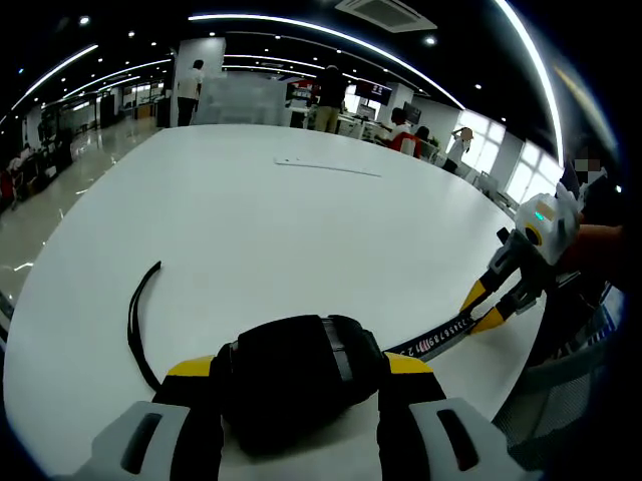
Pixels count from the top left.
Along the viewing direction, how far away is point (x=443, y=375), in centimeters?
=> around 15.0 cm
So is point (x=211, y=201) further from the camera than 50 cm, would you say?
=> nope
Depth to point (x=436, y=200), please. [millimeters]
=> around 546 mm
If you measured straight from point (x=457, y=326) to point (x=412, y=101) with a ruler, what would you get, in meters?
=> around 7.696 m
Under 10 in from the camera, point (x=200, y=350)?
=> yep
